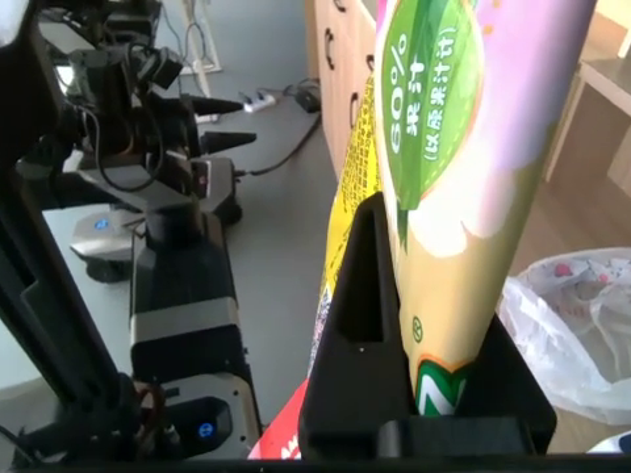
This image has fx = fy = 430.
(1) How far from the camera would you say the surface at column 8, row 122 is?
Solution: 23.1 cm
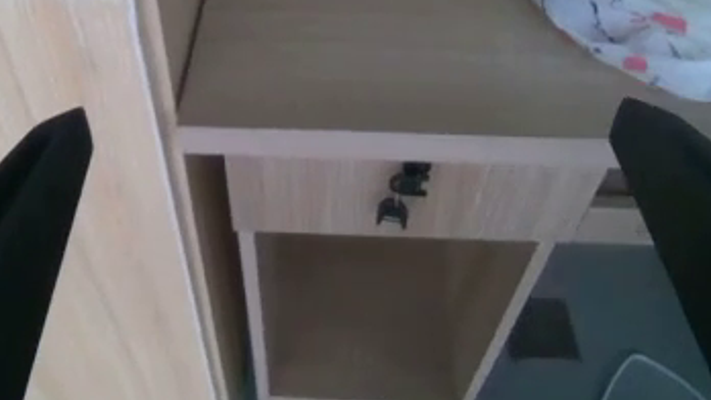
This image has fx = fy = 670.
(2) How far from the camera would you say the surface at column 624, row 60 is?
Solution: 49.8 cm
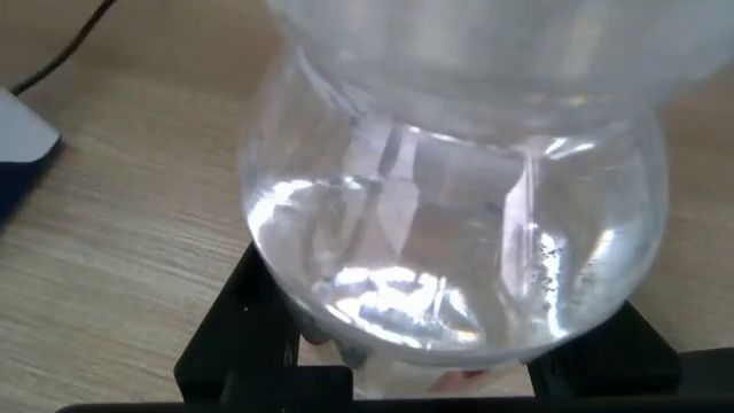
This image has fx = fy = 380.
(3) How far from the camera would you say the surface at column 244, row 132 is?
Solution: 26.3 cm
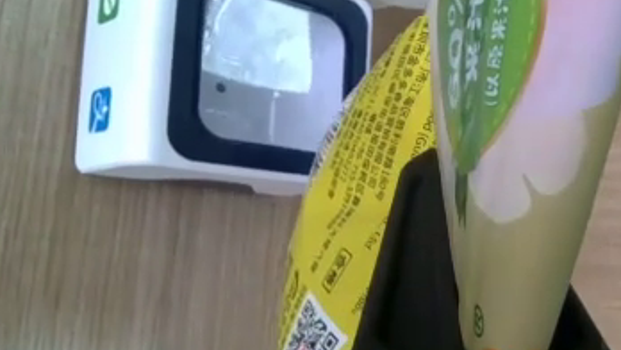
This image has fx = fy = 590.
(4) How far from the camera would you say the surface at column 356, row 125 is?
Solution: 14.5 cm
